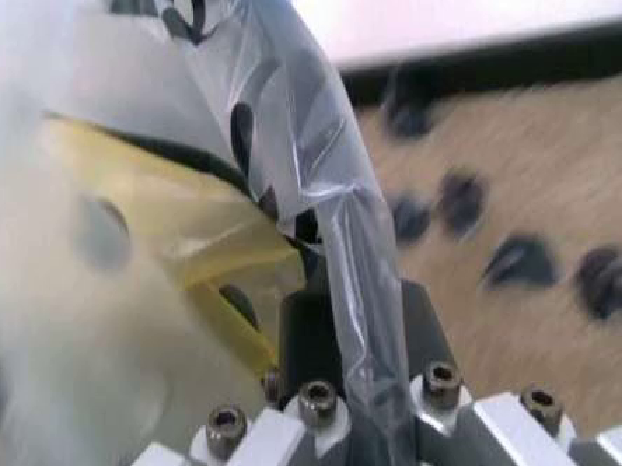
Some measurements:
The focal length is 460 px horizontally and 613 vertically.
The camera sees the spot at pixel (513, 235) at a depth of 41.2 cm.
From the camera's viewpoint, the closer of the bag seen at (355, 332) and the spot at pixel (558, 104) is the bag seen at (355, 332).
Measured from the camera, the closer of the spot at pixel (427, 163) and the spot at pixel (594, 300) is the spot at pixel (594, 300).
